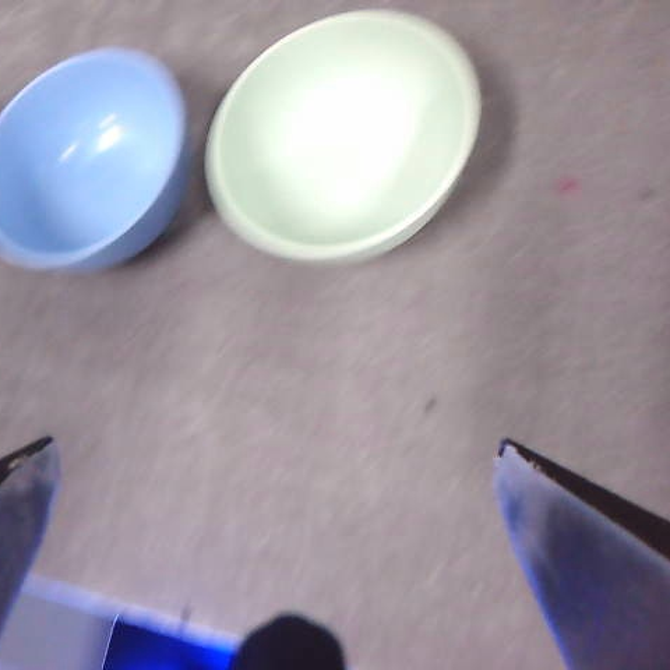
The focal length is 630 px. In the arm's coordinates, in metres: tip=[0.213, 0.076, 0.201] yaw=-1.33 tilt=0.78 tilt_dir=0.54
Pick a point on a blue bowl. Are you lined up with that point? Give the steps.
Blue bowl: at (81, 164)
Where the gripper would land if lowered straight down: (387, 523)
Gap right in the image ≈ -0.194 m
Gap up in the image ≈ 0.235 m
Image right, in the arm's axes = (cos(yaw), sin(yaw)) = (cos(-1.33), sin(-1.33)) = (0.238, -0.971)
Image up, in the arm's axes = (-sin(yaw), cos(yaw)) = (0.971, 0.238)
Move = gap right × image right + gap up × image up = -0.194 × (0.238, -0.971) + 0.235 × (0.971, 0.238) = (0.182, 0.244) m
New position = tip + move = (0.213, 0.076) + (0.182, 0.244) = (0.395, 0.320) m
Length of the move = √(0.182² + 0.244²) = 0.304 m
Lined up (within 0.02 m)? 0.304 ≥ 0.02, so no
